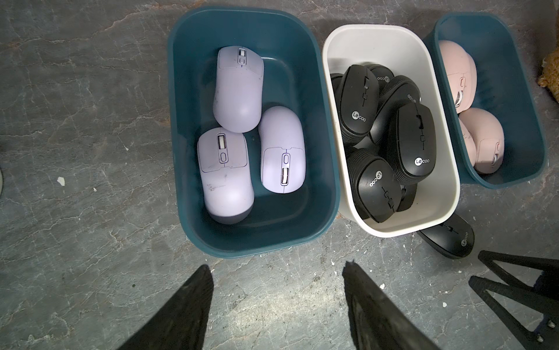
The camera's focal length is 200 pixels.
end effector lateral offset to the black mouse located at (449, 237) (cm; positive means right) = +25
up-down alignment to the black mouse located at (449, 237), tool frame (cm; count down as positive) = +13
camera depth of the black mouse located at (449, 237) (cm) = 29
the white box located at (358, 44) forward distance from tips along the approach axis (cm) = 25
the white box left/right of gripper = right
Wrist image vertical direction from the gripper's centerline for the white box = up
